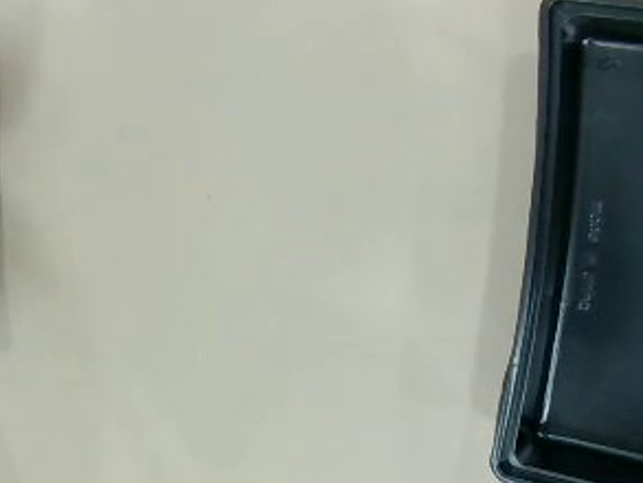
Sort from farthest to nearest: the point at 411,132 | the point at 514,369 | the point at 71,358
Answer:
the point at 71,358, the point at 411,132, the point at 514,369

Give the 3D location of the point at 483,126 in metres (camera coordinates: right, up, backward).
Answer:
(0.068, 0.049, -0.324)

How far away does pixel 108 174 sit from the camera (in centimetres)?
42.0

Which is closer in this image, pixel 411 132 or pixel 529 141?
pixel 529 141

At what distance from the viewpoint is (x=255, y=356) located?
0.388m

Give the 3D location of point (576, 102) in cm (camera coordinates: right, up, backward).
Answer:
(10.0, 5.6, -29.5)

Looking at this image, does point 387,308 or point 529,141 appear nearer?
point 529,141

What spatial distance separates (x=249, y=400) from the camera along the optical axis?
39.3cm

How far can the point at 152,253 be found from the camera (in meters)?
0.412

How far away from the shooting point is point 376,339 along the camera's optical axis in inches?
14.02

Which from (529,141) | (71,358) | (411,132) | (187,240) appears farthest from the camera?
(71,358)

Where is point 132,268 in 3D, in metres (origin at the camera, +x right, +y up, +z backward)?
(-0.102, -0.014, -0.420)

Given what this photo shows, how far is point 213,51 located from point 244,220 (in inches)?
3.37

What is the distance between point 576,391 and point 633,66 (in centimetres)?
13.3

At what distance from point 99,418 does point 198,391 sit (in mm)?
80

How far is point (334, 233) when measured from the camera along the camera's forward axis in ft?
1.185

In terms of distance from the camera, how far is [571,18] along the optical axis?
275 mm

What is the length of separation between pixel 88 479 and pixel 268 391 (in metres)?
0.154

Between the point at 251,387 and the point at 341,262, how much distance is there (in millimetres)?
84

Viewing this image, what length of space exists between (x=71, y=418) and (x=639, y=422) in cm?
32.7

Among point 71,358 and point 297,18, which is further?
point 71,358

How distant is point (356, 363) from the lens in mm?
362

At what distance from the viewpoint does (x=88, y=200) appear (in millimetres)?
429
